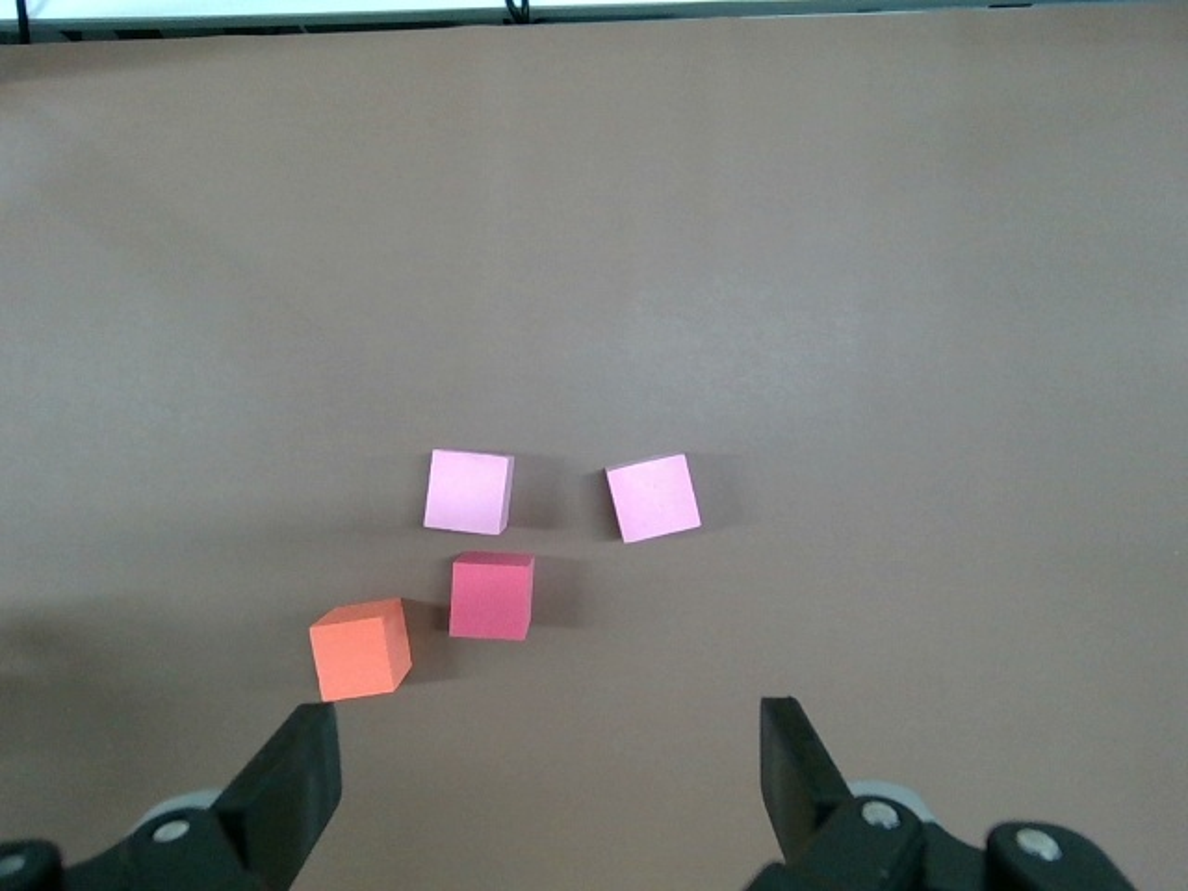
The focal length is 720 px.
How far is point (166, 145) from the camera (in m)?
0.62
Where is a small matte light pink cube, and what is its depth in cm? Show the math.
Position in the image: (654, 496)
Opposite edges: (616, 506), (693, 488)
Span in the image = √((693 − 616)² + (506 − 488)²) = 79 px
True span ≈ 6.2 cm
Depth = focal length × true span ÷ span in the image = 720 × 6.2 ÷ 79 = 56.5 cm
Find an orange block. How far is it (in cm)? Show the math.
Position in the image: (361, 639)
Opposite edges: (313, 658), (407, 642)
Span in the image = √((407 − 313)² + (658 − 642)²) = 95 px
True span ≈ 7.4 cm
Depth = focal length × true span ÷ span in the image = 720 × 7.4 ÷ 95 = 56.1 cm
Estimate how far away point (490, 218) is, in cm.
61.7
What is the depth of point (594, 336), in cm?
62.0
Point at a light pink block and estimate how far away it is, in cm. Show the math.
Position in the image: (468, 500)
Opposite edges: (429, 488), (508, 496)
Span in the image = √((508 − 429)² + (496 − 488)²) = 79 px
True span ≈ 6.3 cm
Depth = focal length × true span ÷ span in the image = 720 × 6.3 ÷ 79 = 57.4 cm
